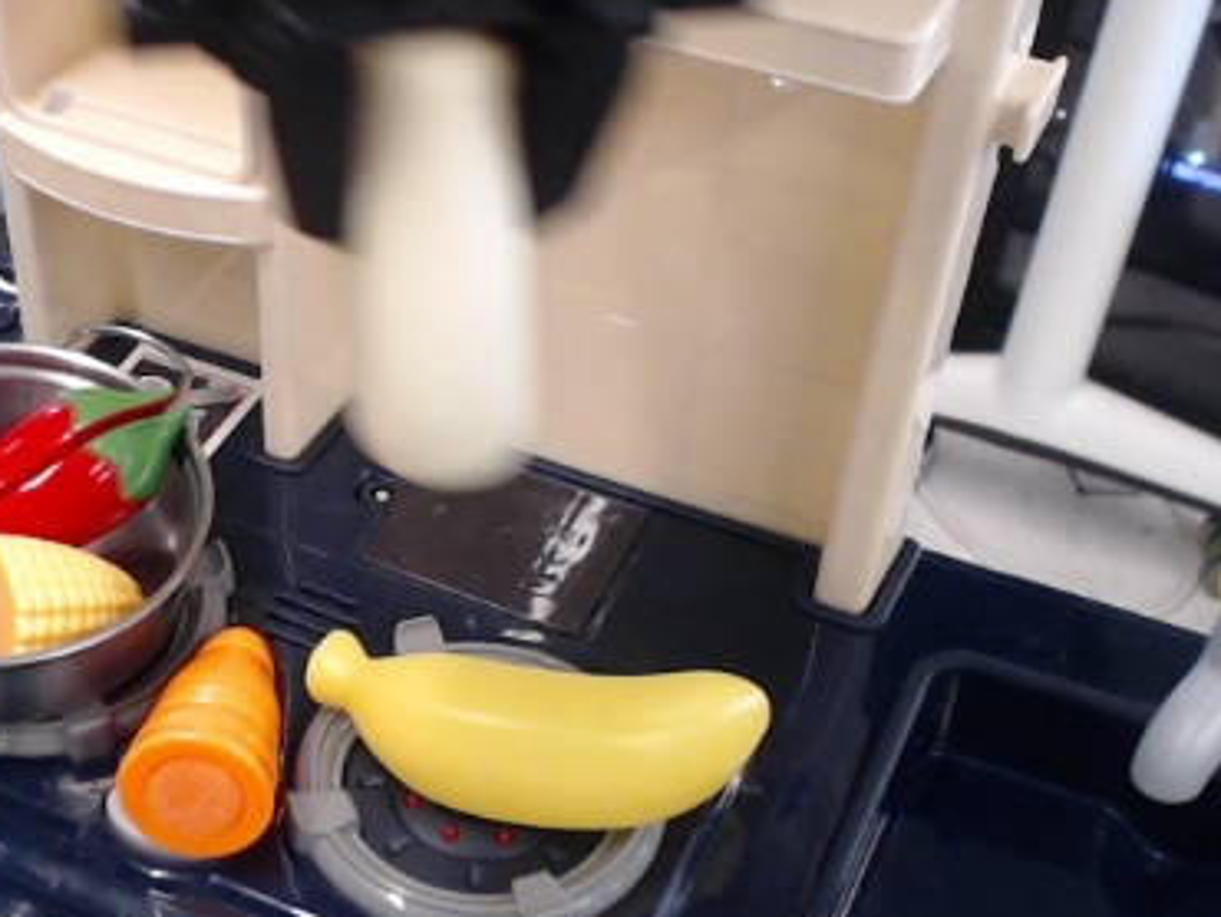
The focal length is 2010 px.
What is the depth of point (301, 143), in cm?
32.4
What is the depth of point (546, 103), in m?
0.328
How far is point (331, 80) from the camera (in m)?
0.312
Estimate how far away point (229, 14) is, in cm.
31.0
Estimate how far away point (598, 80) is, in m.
0.320
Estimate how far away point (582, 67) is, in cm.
31.7
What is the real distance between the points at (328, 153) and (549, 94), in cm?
3.7
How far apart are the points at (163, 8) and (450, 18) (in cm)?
4.5
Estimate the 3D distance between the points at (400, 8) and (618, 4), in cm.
3.4
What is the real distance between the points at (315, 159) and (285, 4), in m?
0.032
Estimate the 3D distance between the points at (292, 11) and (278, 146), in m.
0.027
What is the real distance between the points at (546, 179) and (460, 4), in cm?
3.8
